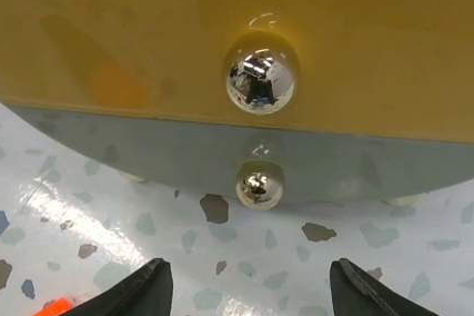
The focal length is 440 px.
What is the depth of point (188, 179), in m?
0.221
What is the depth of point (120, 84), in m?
0.151
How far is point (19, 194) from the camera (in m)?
0.264
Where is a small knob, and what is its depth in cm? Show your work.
Position in the image: (260, 179)
Edge pixels: (235, 185), (283, 185)
Apparent size = 283 − 235 = 48 px
Actual size ≈ 2.2 cm
Distance = focal length × actual size / apparent size = 440 × 2.2 / 48 = 20.2 cm
